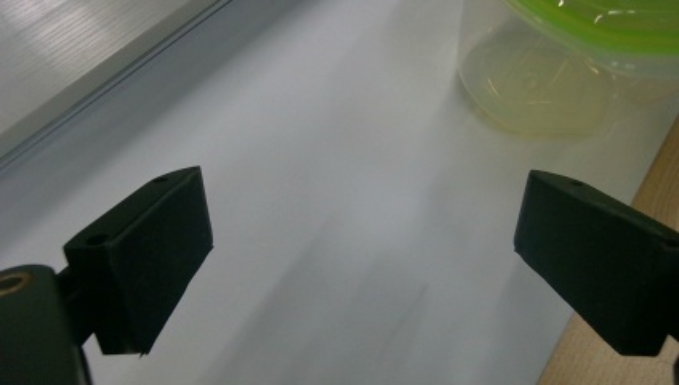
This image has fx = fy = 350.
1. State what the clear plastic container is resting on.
The clear plastic container is resting on a white surface.
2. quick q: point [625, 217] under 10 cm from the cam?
Yes.
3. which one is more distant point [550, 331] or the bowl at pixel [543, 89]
Looks like the bowl at pixel [543, 89].
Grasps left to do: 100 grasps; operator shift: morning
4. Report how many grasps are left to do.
There are 100 grasps left to do.
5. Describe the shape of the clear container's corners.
The clear container's corners are rounded.
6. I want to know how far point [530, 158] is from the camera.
15.2 cm, roughly.
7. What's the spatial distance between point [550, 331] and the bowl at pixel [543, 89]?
Roughly 11.5 cm.
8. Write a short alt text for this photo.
Two black gripper fingers reach over a white surface, with a green-lidded clear container near the top right.
